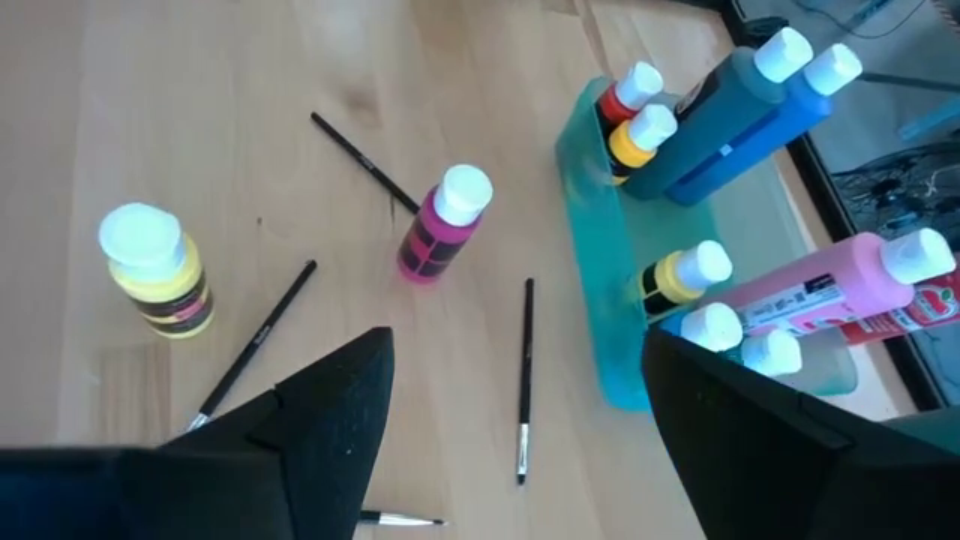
<question>remaining gripper advance to the pink bottle at (x=851, y=279)? Roughly is fine. Reply in plain English.</question>
<answer>Around 0.18 metres to go.</answer>
<question>What's the sideways correction so the jaws line up with the pink bottle at (x=851, y=279)? Roughly is fine. Reply in plain English.</question>
<answer>0.22 metres right, approximately.</answer>
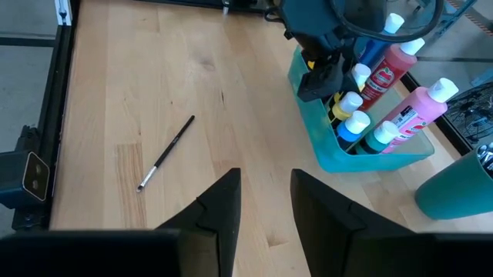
<question>remaining gripper advance to the teal tray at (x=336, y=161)? Roughly is fine. Reply in plain English.</question>
<answer>Around 0.24 metres to go.</answer>
<question>What's the sideways correction so the jaws line up with the teal tray? Roughly is fine. Reply in plain English.</question>
<answer>0.13 metres right, approximately.</answer>
